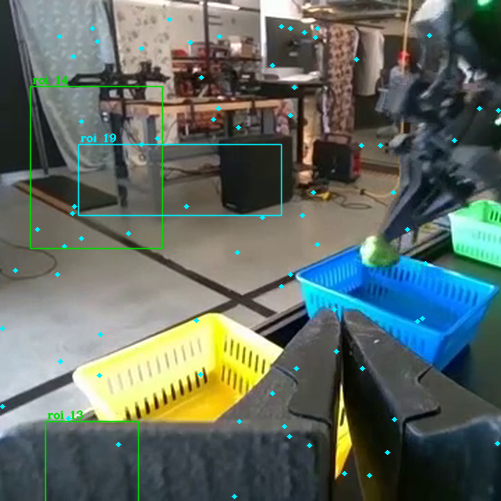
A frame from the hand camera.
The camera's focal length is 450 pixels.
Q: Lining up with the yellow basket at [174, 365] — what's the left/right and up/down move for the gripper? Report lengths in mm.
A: 103 mm to the left / 132 mm down
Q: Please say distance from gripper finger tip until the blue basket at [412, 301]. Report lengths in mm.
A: 369 mm
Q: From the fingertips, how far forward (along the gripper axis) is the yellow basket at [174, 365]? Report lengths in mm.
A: 182 mm
